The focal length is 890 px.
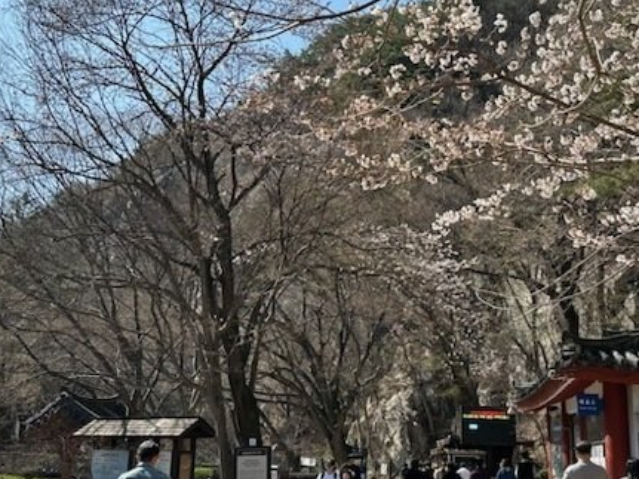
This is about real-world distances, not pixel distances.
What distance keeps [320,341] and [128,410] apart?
822 cm

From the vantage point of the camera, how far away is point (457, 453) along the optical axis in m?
32.2

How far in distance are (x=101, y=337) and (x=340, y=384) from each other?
11721 mm

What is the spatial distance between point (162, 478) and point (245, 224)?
16179mm

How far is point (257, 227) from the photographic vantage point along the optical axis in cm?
2286

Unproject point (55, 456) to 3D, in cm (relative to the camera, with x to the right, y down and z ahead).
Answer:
(-1019, 837, 3485)

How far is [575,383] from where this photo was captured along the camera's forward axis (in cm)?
1686

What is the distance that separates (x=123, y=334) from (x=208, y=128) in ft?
29.3

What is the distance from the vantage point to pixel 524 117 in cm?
1397

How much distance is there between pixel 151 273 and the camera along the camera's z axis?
2642 cm

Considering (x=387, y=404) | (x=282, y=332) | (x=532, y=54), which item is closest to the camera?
(x=532, y=54)

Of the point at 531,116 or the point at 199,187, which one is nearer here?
the point at 531,116

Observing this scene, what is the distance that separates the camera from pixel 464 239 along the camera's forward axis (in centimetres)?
2786

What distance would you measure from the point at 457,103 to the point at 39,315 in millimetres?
12787

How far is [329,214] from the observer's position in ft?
67.7

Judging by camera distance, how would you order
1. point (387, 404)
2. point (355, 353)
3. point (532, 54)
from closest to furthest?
point (532, 54), point (355, 353), point (387, 404)

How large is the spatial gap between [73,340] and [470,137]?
18.3 meters

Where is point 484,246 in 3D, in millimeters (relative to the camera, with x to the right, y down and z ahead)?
(5166, 233, 27636)

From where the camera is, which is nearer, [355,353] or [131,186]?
[131,186]

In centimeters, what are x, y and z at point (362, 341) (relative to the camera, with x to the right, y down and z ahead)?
(181, 429, 3716)

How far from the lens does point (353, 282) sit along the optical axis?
27.3 m

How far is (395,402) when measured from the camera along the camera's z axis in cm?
4840

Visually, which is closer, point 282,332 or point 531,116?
point 531,116
